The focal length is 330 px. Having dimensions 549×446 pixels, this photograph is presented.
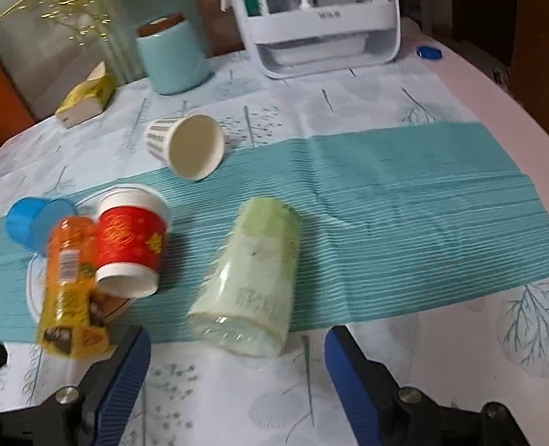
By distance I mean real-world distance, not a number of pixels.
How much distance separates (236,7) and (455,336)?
50.2cm

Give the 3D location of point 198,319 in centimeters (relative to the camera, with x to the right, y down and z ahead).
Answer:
(-4.6, 5.9, 18.8)

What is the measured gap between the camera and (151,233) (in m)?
0.258

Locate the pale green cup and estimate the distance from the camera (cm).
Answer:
(252,281), 18.9 cm

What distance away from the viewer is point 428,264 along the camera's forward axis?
24.4cm

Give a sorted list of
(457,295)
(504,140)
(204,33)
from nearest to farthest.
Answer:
(457,295) < (504,140) < (204,33)

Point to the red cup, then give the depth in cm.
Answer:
(131, 247), 23.9 cm

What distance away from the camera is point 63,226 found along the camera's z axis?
0.258 m

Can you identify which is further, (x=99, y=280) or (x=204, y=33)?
(x=204, y=33)

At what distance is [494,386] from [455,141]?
273 millimetres

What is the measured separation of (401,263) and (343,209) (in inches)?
3.01

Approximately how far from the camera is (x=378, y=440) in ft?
0.217

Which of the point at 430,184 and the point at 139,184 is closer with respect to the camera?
the point at 430,184

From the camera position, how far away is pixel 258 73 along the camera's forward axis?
1.713 feet

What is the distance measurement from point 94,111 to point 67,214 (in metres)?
0.342

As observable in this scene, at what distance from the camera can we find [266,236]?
0.709 feet

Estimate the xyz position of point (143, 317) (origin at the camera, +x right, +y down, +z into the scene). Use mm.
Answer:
(-112, 81, 253)

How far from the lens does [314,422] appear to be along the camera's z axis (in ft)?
0.598

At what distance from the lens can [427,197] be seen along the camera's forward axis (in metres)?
0.285

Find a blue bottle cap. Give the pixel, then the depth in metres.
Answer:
(429, 52), 0.485 metres
